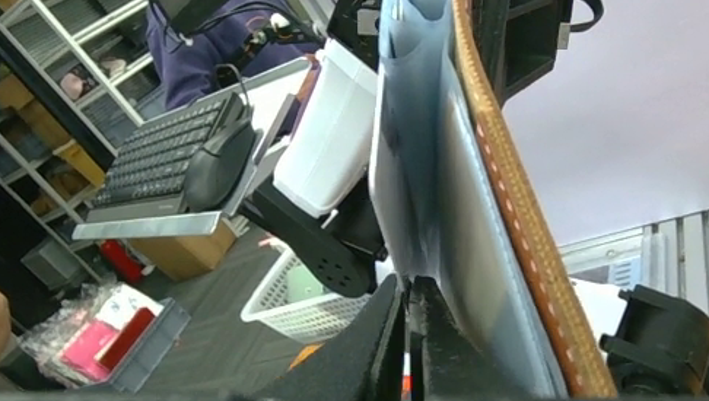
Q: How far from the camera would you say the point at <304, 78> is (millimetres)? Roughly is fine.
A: 609
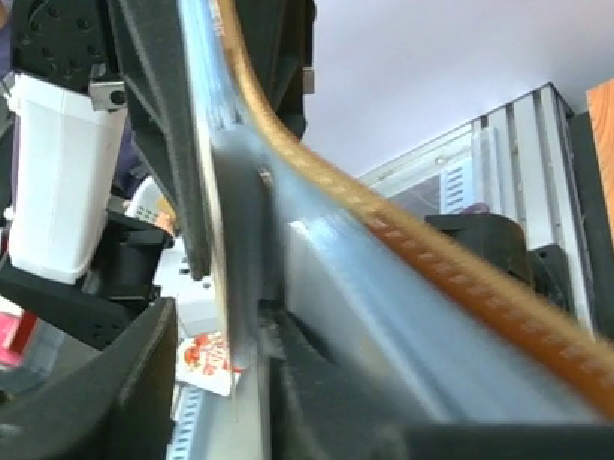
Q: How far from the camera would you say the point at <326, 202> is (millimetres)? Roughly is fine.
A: 108
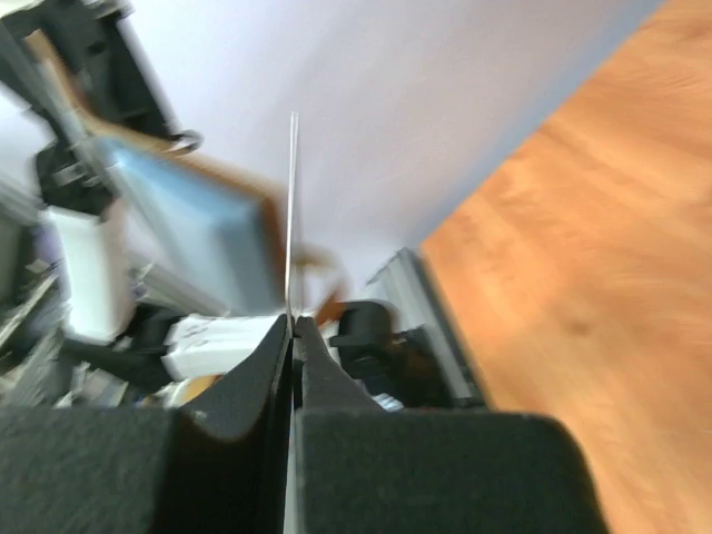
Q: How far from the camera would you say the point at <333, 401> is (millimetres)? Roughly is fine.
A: 82
